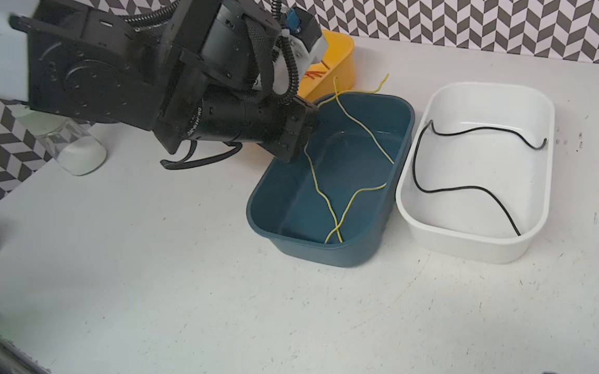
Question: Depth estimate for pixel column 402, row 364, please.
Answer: About 13.5 inches

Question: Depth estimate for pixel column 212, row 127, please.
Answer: About 13.9 inches

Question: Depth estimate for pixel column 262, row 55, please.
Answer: About 13.1 inches

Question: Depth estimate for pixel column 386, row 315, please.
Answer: About 15.2 inches

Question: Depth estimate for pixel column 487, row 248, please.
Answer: About 13.6 inches

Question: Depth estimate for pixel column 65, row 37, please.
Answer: About 11.4 inches

